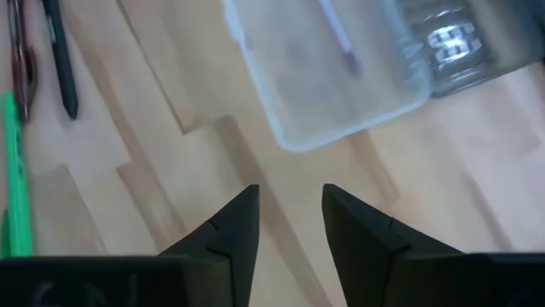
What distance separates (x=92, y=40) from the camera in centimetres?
22.4

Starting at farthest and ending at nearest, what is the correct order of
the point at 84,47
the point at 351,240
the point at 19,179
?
1. the point at 84,47
2. the point at 19,179
3. the point at 351,240

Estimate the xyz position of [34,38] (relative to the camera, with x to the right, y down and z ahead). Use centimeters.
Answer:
(-18.8, -9.0, 21.7)

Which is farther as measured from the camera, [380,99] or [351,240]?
[380,99]

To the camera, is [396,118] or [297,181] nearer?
[297,181]

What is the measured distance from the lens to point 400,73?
10.32 inches

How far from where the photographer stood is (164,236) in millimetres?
212

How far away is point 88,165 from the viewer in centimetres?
21.1

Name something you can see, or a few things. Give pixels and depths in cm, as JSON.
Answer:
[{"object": "purple pen", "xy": [338, 34], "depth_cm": 25.6}]

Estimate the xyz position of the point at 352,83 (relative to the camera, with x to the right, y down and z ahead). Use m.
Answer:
(0.074, -0.062, 0.254)

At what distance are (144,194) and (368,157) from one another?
19.0 centimetres

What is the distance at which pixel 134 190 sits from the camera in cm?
21.4

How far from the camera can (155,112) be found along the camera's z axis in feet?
0.73

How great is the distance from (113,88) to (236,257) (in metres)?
0.21

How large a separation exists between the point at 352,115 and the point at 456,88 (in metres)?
0.11

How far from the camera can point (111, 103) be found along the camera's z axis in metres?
0.22

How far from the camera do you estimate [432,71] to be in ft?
0.88

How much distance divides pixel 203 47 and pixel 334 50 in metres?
0.12
